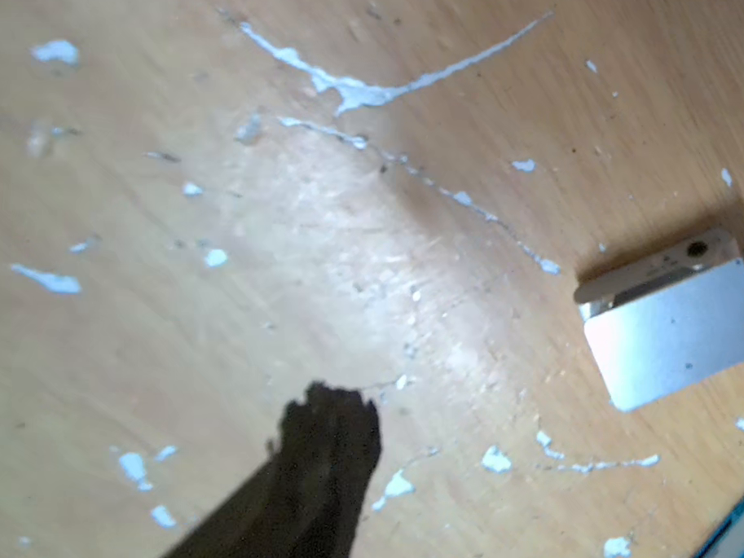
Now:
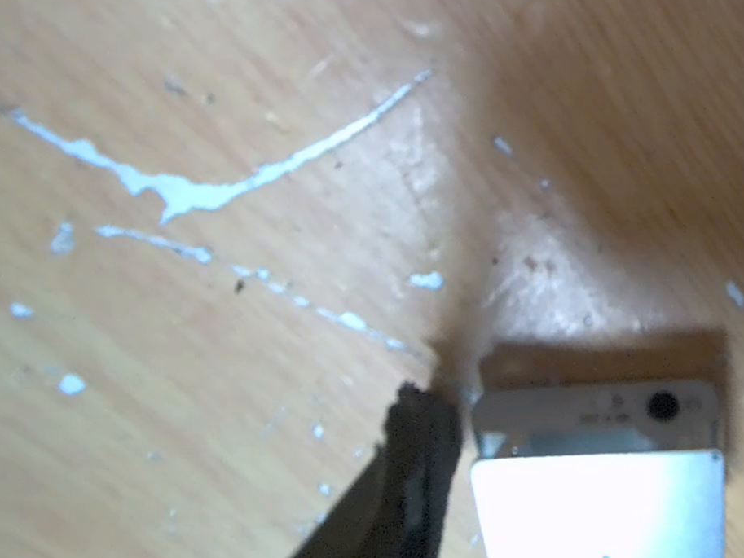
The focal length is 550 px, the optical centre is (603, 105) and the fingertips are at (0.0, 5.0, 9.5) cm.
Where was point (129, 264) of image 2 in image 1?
[298, 150]
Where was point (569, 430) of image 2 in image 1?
[641, 283]
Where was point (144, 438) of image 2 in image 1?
[266, 307]
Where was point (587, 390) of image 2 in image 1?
[644, 261]
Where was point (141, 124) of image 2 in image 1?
[340, 38]
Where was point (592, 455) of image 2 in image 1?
[662, 288]
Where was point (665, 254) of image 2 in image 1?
[686, 147]
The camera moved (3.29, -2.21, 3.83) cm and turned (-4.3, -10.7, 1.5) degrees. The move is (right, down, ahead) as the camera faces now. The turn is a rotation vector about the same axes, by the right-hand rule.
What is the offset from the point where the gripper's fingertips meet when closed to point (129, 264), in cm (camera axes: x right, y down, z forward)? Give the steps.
Same point in image 1: (298, 150)
Lens distortion: small
Without the rotation = (298, 150) rotated by (4.3, 10.7, -1.5) degrees = (422, 113)
Disparity in x = 422 - 129 = 293 px
Pixels from centre = 422 - 603 = -181 px
Depth = (focal length * move right - pixels from centre * move ahead) / disparity = (550 * 3.29 - (-181) * 3.83) / 293 = (1809.5 - (-693.23)) / 293 = 2502.73 / 293 = 8.5 cm
Right of the camera ~ -7.4 cm
Down from the camera ~ 2.3 cm
From the fingertips = (right, down, depth) - fingertips = (-7.4, 2.3, 8.5) - (0.0, 5.0, 9.5) = (-7.4, -2.7, -1.0) cm
Between the fingers? no
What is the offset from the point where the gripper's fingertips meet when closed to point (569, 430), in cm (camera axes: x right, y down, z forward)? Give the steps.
Same point in image 1: (641, 283)
Lens distortion: small
Without the rotation = (641, 283) rotated by (4.3, 10.7, -1.5) degrees = (749, 241)
Disparity in y = 241 - 430 = -189 px
Pixels from centre = 241 - 105 = 136 px
Depth = (focal length * move down - pixels from centre * move ahead) / disparity = (550 * (-2.21) - 136 * 3.83) / (-189) = (-1215.5 - 520.88) / (-189) = -1736.38 / (-189) = 9.2 cm
Right of the camera ~ -0.6 cm
Down from the camera ~ 5.1 cm
From the fingertips = (right, down, depth) - fingertips = (-0.6, 5.1, 9.2) - (0.0, 5.0, 9.5) = (-0.6, 0.1, -0.3) cm
Between the fingers? yes
